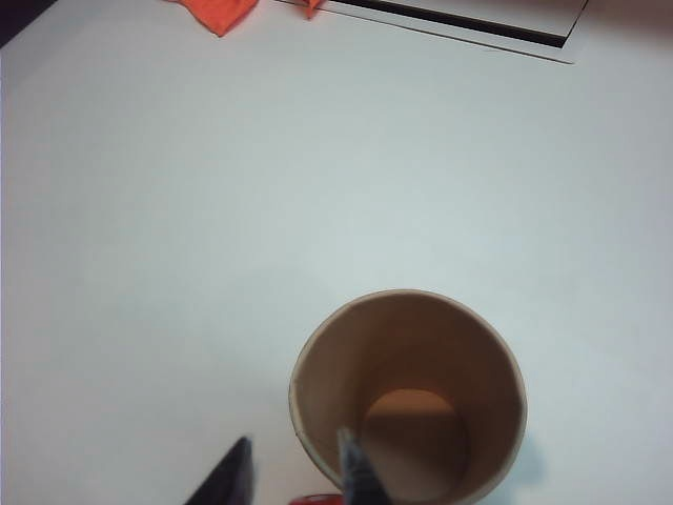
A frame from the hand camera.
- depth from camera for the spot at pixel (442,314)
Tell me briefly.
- About 178 mm from the camera.
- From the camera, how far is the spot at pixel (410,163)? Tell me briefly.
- I'd say 335 mm.
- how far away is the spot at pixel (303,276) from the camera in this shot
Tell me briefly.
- 299 mm from the camera.
